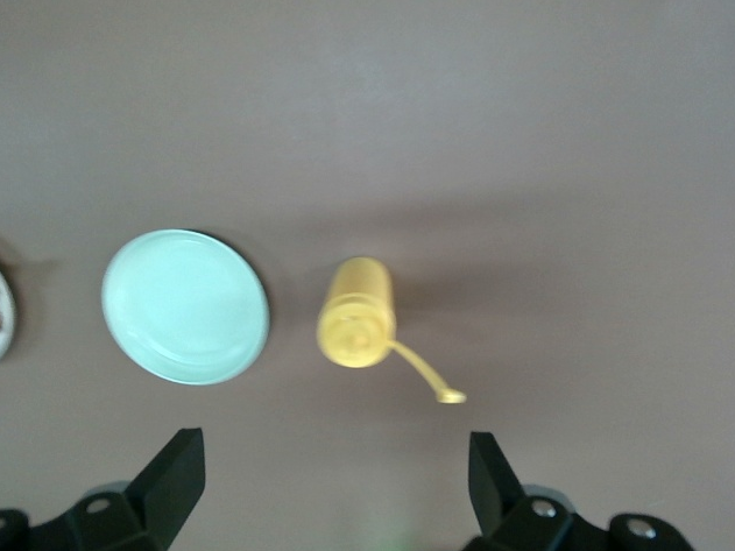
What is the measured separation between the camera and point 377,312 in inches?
15.26

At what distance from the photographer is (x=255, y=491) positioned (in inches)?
25.45

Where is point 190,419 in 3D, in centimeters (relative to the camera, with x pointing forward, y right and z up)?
(61.8, -24.3, -19.9)

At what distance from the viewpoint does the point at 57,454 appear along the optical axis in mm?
647

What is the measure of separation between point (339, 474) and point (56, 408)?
15.96 inches

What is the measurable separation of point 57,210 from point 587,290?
64.6 cm

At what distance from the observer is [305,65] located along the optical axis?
0.483 m

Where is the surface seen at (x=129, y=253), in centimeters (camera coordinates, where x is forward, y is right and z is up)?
(52.9, -27.9, 2.6)

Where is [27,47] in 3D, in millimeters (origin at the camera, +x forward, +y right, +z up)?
(493, -372, 250)

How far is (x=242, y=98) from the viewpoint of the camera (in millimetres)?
496

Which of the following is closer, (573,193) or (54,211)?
(573,193)

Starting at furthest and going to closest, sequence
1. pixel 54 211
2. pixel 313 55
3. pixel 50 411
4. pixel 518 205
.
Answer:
pixel 50 411 → pixel 54 211 → pixel 518 205 → pixel 313 55

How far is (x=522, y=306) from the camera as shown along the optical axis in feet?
1.786

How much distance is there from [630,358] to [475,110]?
36.0 cm

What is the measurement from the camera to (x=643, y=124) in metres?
0.479

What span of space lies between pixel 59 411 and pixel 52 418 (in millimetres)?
18

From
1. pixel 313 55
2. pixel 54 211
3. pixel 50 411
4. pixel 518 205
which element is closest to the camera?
pixel 313 55

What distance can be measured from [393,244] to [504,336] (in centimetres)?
18.1

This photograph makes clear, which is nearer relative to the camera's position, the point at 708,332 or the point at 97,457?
the point at 708,332

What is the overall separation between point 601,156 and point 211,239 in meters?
0.448

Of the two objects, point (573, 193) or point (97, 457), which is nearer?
point (573, 193)

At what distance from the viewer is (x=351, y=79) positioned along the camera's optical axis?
0.484 meters

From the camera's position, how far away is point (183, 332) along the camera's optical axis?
0.572m
